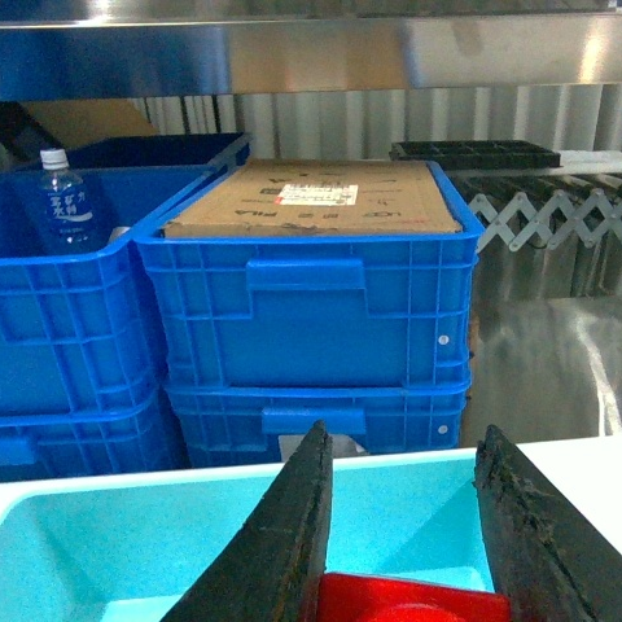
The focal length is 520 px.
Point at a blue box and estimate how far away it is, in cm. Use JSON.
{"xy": [345, 310], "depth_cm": 48.8}
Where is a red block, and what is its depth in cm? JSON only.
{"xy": [349, 596], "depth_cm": 7.8}
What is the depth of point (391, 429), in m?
0.541
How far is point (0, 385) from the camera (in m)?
0.476
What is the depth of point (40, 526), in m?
0.333
